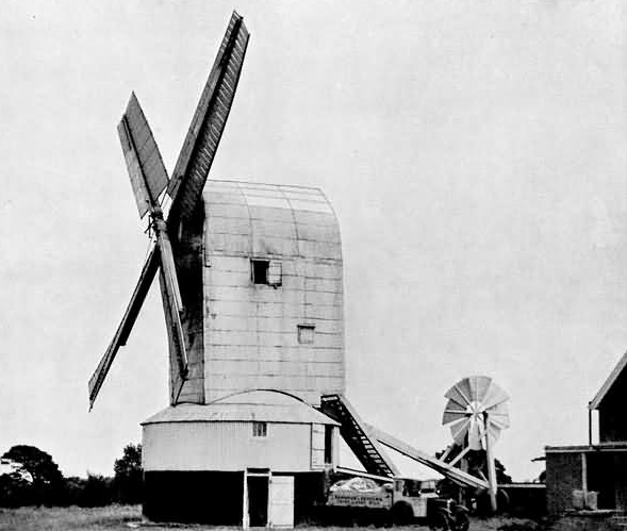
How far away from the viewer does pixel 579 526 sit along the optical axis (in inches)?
1483

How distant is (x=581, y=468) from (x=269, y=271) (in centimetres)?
1171

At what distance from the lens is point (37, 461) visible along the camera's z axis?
2402 inches

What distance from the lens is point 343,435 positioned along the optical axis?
46.4 m

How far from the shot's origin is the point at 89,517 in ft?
150

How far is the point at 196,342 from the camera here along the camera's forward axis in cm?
4362

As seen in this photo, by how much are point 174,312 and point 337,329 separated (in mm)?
6434

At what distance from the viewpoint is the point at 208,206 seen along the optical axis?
4365 cm

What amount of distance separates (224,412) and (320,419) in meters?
3.13

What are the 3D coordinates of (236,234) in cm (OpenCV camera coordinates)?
(-245, -99, 4378)

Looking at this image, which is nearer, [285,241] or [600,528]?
[600,528]

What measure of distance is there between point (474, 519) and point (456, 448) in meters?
7.07

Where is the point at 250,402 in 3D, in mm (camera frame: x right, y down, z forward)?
(-1966, 4297, 42871)

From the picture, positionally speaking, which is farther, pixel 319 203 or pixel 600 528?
pixel 319 203

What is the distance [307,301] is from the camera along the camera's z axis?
1763 inches

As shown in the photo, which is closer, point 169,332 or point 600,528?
point 600,528

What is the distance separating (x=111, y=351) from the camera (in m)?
43.5

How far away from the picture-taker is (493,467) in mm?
46004

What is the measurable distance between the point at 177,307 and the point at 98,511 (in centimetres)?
1289

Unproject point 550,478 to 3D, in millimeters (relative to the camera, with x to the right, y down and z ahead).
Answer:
(7076, 6347, 40850)

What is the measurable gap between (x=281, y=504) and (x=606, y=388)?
33.5ft
